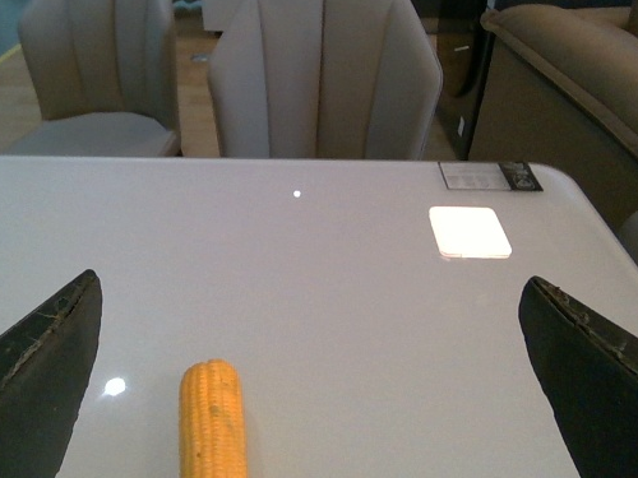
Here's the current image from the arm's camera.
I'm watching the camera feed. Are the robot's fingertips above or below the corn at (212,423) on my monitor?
above
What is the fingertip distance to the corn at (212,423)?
32.6 cm
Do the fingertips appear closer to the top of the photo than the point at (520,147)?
no
